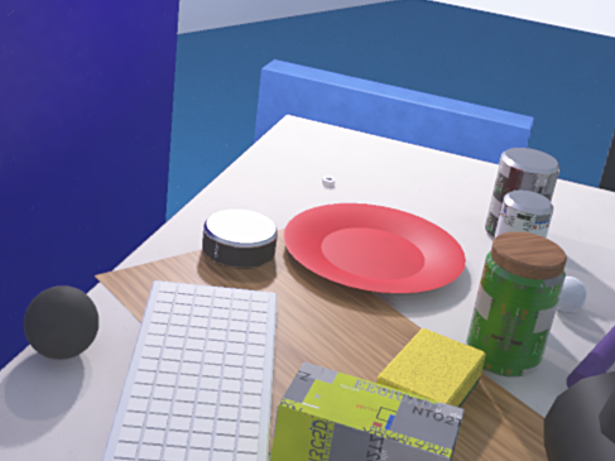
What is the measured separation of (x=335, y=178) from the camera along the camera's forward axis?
1.294 metres

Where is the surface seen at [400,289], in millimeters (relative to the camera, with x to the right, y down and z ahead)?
(102, 65, 1016)

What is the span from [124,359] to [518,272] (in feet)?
1.234

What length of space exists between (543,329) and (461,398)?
11.1cm

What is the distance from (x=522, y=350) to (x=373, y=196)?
41.2 cm

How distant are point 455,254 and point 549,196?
0.150 metres

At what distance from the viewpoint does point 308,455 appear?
0.725 m

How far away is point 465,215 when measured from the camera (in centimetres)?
124.1

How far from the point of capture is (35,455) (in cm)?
74.8

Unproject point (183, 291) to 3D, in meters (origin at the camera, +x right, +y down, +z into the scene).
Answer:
(-0.127, 0.062, 0.956)

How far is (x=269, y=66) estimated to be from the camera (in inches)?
106.35

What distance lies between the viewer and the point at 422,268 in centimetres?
108.7

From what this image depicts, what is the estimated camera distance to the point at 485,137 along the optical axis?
100.63 inches

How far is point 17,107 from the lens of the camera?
1.122m

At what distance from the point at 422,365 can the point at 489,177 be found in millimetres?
569

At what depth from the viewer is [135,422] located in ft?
2.526

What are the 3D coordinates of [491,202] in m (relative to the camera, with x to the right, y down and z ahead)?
(0.235, -0.035, 1.179)
